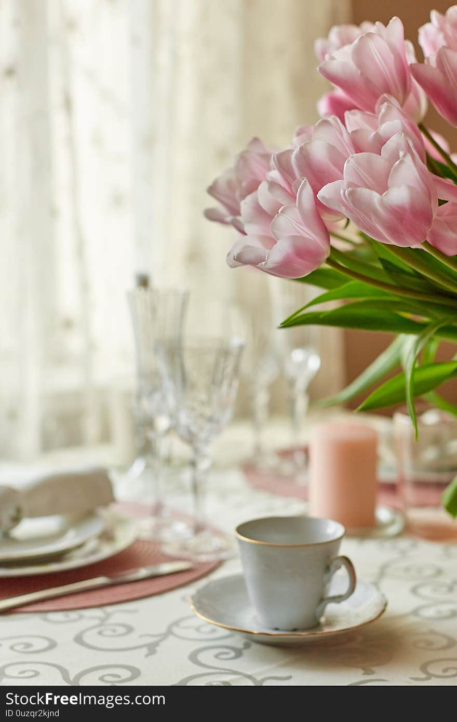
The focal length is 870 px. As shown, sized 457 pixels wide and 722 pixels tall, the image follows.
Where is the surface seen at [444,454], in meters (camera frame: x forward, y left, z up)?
(1.03, -0.25, -0.11)

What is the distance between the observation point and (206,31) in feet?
7.31

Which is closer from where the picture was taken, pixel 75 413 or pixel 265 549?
pixel 265 549

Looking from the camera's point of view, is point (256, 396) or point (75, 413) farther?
point (75, 413)

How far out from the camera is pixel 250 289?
2410 mm

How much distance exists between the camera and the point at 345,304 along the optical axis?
0.70m

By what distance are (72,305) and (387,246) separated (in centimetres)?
153

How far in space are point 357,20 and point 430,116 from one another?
0.43 metres

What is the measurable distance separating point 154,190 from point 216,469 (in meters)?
0.94

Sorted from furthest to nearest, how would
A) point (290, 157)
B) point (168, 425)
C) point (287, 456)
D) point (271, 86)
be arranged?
point (271, 86) > point (287, 456) > point (168, 425) > point (290, 157)

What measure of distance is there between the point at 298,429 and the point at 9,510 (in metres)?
0.65

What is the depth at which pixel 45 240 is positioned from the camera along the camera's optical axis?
6.22 ft

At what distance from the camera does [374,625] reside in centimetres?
74

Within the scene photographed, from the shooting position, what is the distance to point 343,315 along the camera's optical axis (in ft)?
2.33

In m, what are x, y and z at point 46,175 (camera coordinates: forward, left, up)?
(1.86, 0.39, 0.40)

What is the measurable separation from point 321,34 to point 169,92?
2.23 feet

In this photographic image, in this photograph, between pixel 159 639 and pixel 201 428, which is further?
pixel 201 428

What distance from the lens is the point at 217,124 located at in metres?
2.29

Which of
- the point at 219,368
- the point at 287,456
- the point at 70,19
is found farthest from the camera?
the point at 70,19

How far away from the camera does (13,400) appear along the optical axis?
1.87 metres

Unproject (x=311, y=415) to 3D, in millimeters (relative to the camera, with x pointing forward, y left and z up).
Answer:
(2014, -192, -127)

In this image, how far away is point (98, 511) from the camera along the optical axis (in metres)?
1.02

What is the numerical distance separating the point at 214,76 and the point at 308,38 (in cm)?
42
